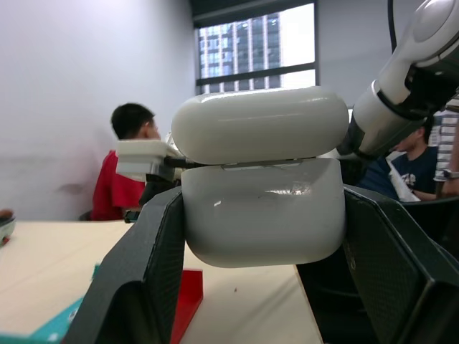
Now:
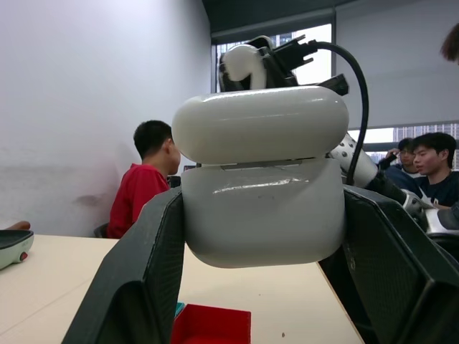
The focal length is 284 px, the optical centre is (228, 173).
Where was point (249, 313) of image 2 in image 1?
[201, 272]
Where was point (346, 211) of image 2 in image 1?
on the gripper
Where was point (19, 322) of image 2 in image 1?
out of view
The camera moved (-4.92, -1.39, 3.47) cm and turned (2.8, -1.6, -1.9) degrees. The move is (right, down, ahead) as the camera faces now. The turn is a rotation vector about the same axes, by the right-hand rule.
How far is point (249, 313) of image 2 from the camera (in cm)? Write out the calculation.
Match in image 1: (201, 272)
Lens distortion: small
With the camera's turn undone = (201, 272) rotated by (-2.8, 1.6, 1.9) degrees = (205, 287)
Parallax in x = 205 − 249 = -44 px
Pixels from centre = 205 − 228 = -23 px
Depth = (focal length × move right − pixels from centre × move ahead) / parallax = (284 × (-4.92) − (-23) × 3.47) / (-44) = (-1397.28 − (-79.81)) / (-44) = -1317.47 / (-44) = 29.9 cm
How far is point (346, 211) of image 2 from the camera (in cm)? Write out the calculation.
Match in image 1: it moves with the camera, so can't triangulate
Estimated depth ≈ 8.9 cm
